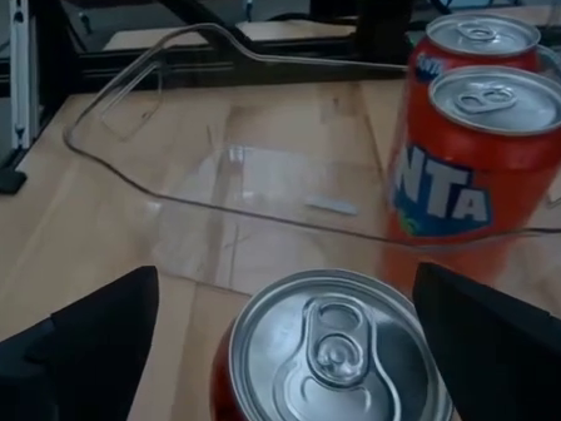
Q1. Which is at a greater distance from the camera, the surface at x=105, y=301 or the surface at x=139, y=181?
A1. The surface at x=139, y=181, by depth.

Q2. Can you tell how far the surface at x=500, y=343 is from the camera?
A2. It's roughly 3 inches from the lens.

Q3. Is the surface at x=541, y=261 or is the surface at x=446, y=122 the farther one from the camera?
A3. That would be the surface at x=541, y=261.

